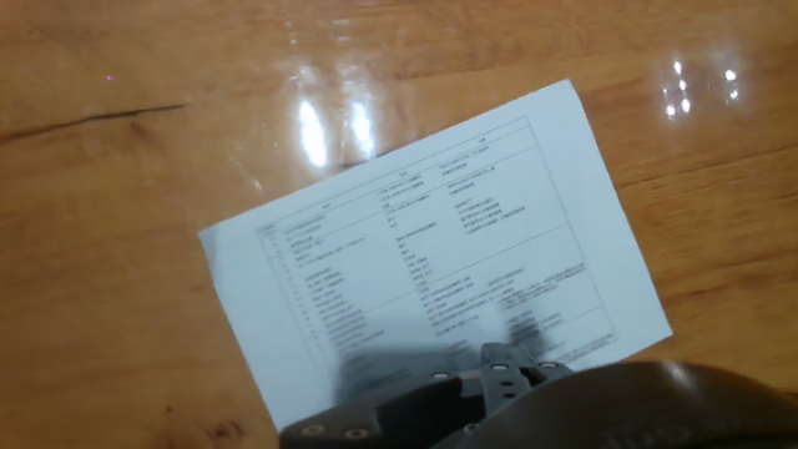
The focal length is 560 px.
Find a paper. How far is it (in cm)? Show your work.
Location: (458, 247)
Edge pixels: (247, 358), (620, 208)
Size in pixels = √((620 − 247)² + (358 − 208)²) = 402 px
True size ≈ 29.9 cm
Depth = focal length × true size ÷ size in pixels = 560 × 29.9 ÷ 402 = 41.7 cm
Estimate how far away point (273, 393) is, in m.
0.404
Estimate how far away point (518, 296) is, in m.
0.424
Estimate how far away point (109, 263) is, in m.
0.391
